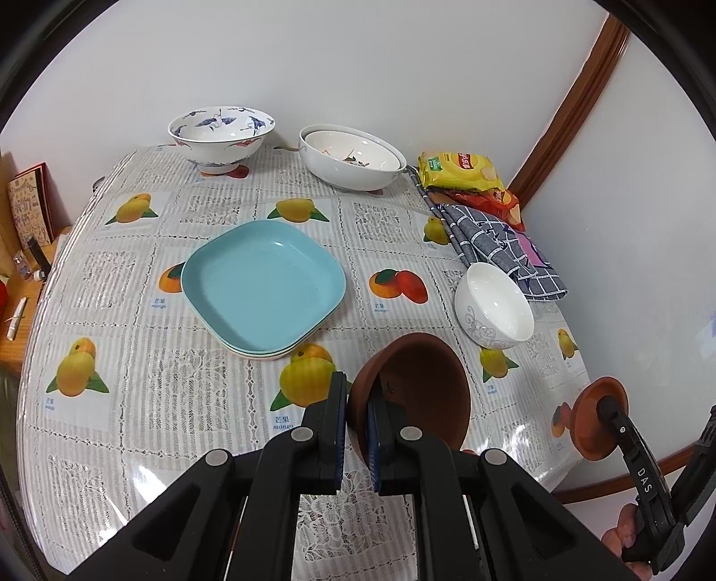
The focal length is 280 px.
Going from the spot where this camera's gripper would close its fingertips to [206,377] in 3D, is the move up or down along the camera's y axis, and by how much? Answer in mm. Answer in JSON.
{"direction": "down", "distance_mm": 23}

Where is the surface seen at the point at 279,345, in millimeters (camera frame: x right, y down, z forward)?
(-66, 30, 240)

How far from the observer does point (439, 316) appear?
341mm

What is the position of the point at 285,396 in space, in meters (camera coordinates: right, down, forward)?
(-0.059, 0.074, 0.228)

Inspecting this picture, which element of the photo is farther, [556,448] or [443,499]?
[556,448]

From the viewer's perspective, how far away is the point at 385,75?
384mm

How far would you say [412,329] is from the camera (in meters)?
0.32

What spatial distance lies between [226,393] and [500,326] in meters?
0.35

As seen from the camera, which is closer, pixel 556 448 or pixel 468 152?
pixel 556 448

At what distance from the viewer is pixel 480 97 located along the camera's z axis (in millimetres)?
430

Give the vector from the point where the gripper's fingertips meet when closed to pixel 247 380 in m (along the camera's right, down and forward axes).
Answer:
(-0.093, 0.026, 0.093)

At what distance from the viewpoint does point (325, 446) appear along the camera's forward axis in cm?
7.4

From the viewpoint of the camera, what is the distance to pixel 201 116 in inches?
13.49

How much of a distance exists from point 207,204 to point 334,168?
0.19 m

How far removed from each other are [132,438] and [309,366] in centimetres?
18.1

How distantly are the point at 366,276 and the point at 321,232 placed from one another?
0.09m

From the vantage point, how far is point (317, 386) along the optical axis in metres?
0.24

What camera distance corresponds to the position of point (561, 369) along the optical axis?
374 mm

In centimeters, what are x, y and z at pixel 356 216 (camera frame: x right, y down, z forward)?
(0.5, -14.3, 39.6)

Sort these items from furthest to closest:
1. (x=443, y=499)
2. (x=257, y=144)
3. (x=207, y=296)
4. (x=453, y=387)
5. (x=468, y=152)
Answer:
(x=468, y=152) → (x=257, y=144) → (x=207, y=296) → (x=453, y=387) → (x=443, y=499)

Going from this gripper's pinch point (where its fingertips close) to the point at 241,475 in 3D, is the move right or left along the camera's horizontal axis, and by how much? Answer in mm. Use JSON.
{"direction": "left", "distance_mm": 32}

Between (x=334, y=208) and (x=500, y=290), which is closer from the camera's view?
(x=500, y=290)

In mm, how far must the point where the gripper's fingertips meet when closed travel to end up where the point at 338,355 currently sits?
137

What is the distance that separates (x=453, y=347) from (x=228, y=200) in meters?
0.36

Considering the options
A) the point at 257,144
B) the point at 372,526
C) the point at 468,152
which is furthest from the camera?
the point at 468,152

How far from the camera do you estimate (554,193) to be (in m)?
0.56

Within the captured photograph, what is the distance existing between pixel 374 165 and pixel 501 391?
0.45m
